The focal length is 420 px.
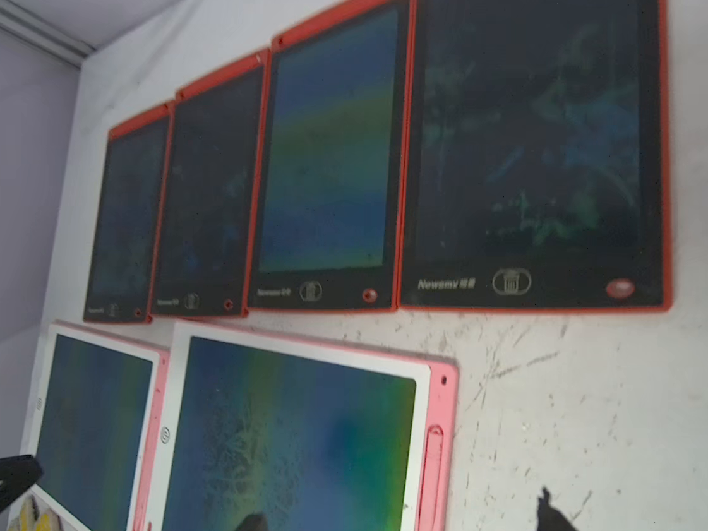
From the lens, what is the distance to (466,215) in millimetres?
248

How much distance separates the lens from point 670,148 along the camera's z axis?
192 mm

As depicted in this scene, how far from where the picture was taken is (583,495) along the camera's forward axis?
0.612ft

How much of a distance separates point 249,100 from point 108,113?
290mm

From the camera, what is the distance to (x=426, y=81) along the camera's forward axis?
284 mm

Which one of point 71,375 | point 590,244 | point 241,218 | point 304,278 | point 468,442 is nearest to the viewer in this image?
point 590,244

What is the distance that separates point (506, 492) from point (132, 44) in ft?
2.072

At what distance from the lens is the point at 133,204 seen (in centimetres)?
50.2

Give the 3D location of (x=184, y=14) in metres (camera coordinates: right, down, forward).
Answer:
(-0.183, -0.256, 0.510)

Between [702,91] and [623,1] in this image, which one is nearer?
[702,91]

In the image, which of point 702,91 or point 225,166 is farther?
point 225,166

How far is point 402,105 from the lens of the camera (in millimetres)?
292

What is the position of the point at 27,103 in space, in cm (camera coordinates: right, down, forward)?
(-44.4, -20.4, 65.1)

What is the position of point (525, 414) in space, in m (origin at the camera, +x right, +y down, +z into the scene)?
(0.090, 0.073, 0.210)

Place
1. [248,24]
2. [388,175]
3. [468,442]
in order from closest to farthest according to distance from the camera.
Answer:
[468,442] < [388,175] < [248,24]

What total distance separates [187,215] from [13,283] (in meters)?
0.369

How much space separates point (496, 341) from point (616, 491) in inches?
3.37

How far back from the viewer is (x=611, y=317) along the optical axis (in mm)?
194

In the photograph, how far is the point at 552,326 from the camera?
21.1cm

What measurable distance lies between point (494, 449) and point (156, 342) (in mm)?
345

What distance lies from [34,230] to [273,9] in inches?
18.73

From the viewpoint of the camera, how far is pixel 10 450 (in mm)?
621

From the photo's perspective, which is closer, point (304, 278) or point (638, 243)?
point (638, 243)
